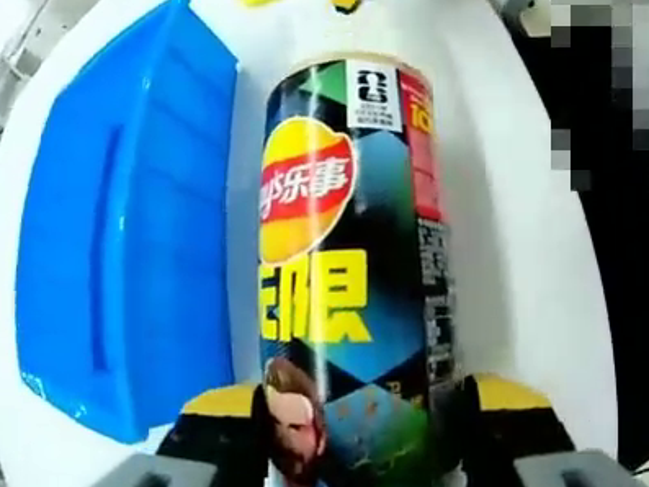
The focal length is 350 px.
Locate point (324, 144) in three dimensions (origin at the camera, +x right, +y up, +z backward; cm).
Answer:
(0.0, 2.7, -9.2)

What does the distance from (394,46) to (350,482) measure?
0.197 m

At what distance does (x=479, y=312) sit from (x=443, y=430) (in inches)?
2.42

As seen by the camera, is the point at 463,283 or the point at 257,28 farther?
the point at 257,28

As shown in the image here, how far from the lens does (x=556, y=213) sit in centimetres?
12.0

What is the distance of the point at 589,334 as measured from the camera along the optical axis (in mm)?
106

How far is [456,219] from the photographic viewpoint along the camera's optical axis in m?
0.138

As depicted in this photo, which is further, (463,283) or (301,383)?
(463,283)

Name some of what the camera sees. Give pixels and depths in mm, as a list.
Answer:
- blue plastic box [118,262]: 111 mm
- tall cylindrical chip container [350,344]: 80 mm

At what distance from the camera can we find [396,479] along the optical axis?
0.072 m

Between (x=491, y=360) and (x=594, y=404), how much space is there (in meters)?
0.054

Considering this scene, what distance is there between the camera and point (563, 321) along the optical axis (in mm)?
112

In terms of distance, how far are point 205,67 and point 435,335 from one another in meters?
0.181

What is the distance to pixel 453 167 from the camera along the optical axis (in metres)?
0.142

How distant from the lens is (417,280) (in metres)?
0.085

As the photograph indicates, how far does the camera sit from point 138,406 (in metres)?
0.103

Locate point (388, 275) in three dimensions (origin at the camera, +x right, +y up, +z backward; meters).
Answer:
(0.016, -0.008, -0.083)

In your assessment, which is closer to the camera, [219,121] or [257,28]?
[219,121]
